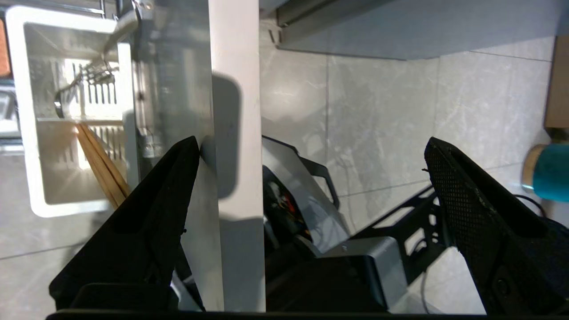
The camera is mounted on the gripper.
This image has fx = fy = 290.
What's the z-distance of the spot at pixel <217, 146> from the camera?
about 10.5 centimetres

For this image, determine the depth of the spot at pixel <182, 151>.
about 11.3 centimetres

What distance separates the spot at pixel <217, 146> from the spot at pixel <182, 151>?
about 1.8 centimetres

What's the distance from my viewpoint to the spot at pixel <450, 136>?
about 144.1 centimetres

